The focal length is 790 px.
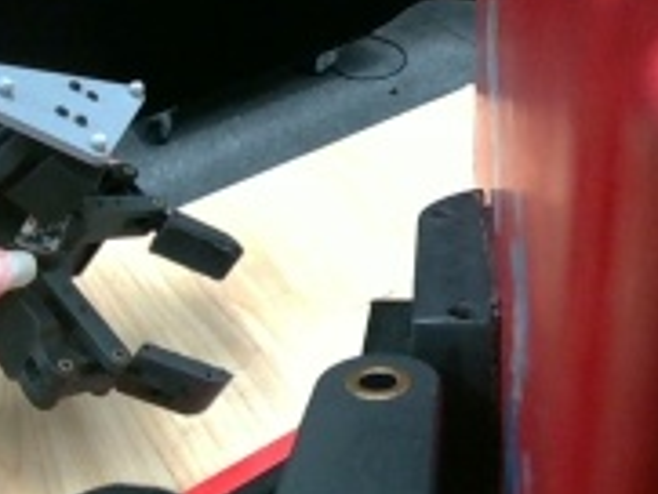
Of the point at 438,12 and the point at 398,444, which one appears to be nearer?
the point at 398,444

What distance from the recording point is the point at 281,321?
0.433m

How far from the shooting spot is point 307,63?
5.951 feet

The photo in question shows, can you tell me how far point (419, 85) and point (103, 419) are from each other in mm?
1435

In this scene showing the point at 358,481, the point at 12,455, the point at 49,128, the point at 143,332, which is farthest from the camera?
the point at 143,332

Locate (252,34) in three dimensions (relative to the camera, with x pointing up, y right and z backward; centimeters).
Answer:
(41.2, -14.1, -155.1)

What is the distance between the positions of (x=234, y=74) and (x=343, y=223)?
1175 mm

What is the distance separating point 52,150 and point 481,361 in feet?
0.829

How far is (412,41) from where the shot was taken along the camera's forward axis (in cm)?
188.4

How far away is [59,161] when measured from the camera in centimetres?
30.9

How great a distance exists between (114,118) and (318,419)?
0.263 metres

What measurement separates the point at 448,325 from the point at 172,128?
5.641 ft

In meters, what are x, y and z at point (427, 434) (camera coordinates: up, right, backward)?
(-0.017, 0.009, -0.073)

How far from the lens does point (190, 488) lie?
0.364 m

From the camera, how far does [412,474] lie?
6.9 cm

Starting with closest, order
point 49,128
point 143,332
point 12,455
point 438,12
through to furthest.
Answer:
point 49,128 → point 12,455 → point 143,332 → point 438,12

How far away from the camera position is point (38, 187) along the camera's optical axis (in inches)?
12.35

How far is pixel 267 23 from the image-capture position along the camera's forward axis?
1.550 m

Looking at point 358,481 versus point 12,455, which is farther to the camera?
point 12,455

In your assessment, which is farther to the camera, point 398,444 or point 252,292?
point 252,292

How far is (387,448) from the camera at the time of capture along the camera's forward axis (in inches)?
2.83

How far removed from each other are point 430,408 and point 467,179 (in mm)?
435

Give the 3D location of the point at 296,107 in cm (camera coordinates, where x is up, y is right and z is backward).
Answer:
(30.5, -6.4, -173.6)
